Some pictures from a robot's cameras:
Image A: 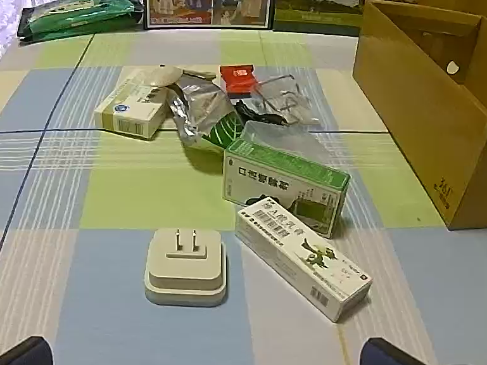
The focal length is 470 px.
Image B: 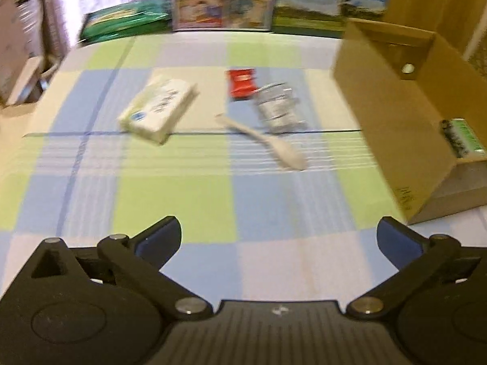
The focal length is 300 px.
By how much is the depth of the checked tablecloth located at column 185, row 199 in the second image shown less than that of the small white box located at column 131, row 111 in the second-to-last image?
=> 18.3 cm
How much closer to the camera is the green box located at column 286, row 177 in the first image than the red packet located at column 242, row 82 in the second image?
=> 8.3 cm
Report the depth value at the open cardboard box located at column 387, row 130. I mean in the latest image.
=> about 40.1 cm
